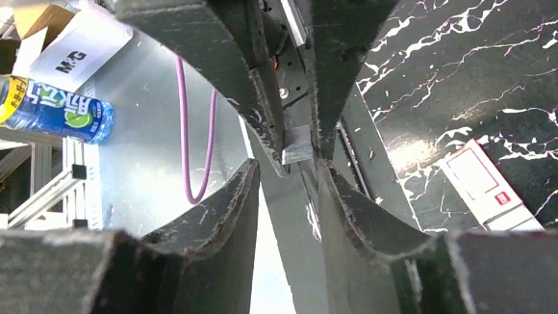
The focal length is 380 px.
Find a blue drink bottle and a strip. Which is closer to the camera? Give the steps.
Blue drink bottle: at (49, 107), depth ≈ 60.5 cm
Strip: at (299, 147), depth ≈ 15.7 cm
Comparison: 15.7 < 60.5
Closer: strip
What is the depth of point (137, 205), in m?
0.605
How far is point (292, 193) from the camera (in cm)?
45.0
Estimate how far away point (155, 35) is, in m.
0.090
